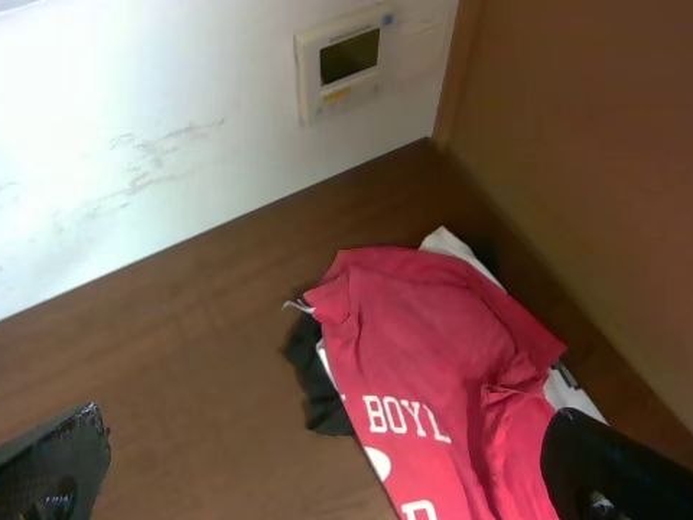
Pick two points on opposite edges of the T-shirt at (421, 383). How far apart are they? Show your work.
Actual size ≈ 23.7 cm
Edge pixels: (337, 383), (542, 383)
Size in the image = 542 − 337 = 205 px
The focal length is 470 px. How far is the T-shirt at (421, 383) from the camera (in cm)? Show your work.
Distance = focal length × actual size ÷ size in the image = 470 × 23.7 ÷ 205 = 54.3 cm
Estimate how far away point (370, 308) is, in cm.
60.2
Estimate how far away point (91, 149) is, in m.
0.49
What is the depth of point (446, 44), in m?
0.64
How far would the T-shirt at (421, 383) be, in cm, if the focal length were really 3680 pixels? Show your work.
Distance = focal length × actual size ÷ size in the image = 3680 × 23.7 ÷ 205 = 425.4 cm
